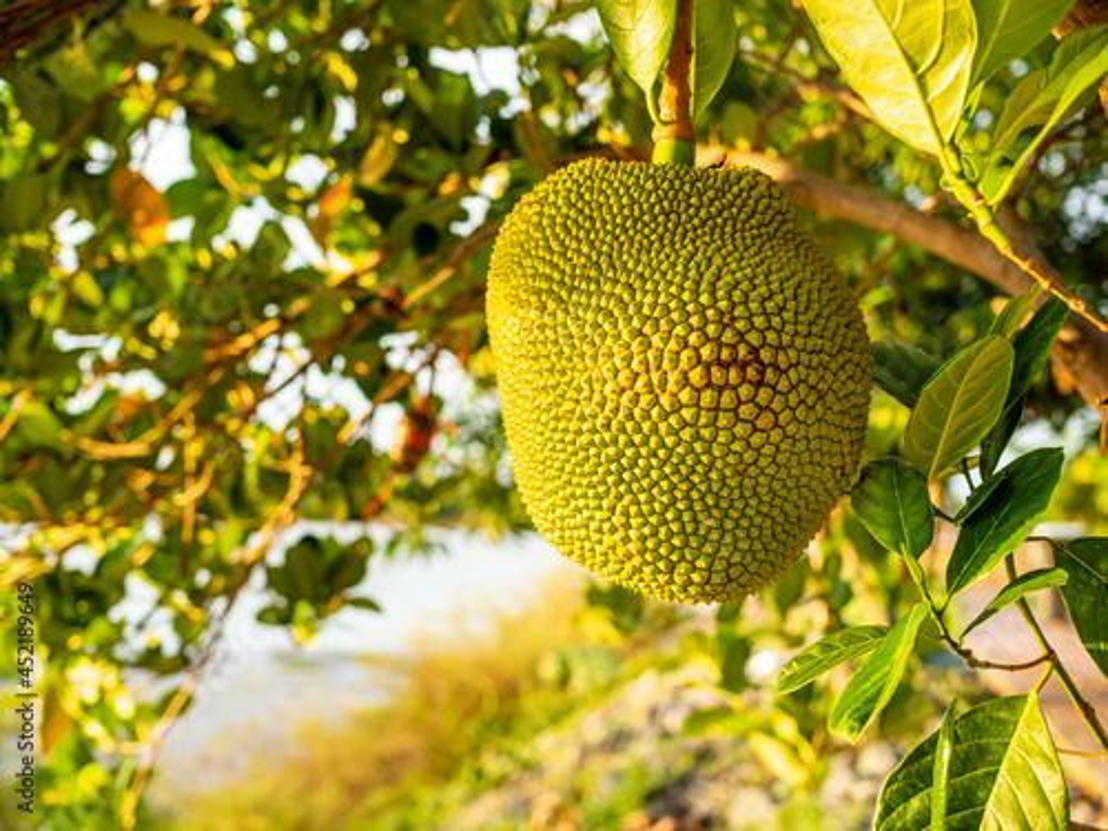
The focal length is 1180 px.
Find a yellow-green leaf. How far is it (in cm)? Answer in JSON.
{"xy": [960, 406], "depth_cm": 79.7}
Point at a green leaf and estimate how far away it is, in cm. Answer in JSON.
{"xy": [1004, 517], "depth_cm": 76.9}
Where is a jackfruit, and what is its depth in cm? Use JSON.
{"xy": [674, 373], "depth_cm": 83.1}
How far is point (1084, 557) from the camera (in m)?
0.824
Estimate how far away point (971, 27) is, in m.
0.690
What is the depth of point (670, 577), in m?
0.877
